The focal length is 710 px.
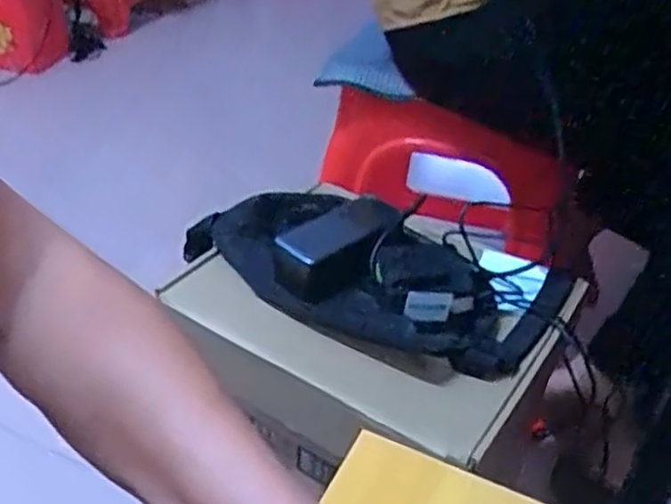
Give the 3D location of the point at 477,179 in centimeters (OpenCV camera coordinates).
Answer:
(17.1, -8.8, 85.5)

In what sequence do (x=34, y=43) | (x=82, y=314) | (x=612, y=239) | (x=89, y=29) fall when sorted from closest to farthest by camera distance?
(x=82, y=314) → (x=612, y=239) → (x=34, y=43) → (x=89, y=29)

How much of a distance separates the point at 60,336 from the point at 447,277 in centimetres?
39.7

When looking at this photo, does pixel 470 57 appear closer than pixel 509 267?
No

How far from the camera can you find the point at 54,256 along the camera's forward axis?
29.9 centimetres

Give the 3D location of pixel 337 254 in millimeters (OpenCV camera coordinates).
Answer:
(2, 2, 630)

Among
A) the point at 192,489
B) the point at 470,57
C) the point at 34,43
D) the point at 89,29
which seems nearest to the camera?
the point at 192,489

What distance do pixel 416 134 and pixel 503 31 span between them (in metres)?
0.181

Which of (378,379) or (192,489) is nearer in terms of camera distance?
(192,489)

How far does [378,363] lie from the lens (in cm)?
60.3

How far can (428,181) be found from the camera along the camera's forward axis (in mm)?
911

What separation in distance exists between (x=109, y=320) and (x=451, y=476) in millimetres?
169

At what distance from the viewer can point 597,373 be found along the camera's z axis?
2.644 feet

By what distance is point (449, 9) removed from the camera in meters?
0.729

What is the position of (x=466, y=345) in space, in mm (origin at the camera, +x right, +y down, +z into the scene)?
(106, 76, 573)

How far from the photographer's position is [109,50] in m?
2.447

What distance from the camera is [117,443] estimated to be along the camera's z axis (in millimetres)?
271

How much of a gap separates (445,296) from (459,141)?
0.285 meters

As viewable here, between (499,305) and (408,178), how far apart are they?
0.322 metres

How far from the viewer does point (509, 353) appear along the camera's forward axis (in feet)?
1.950

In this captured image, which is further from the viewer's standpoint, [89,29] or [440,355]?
[89,29]

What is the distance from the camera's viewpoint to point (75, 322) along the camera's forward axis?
281mm

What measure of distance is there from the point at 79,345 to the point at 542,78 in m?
0.613
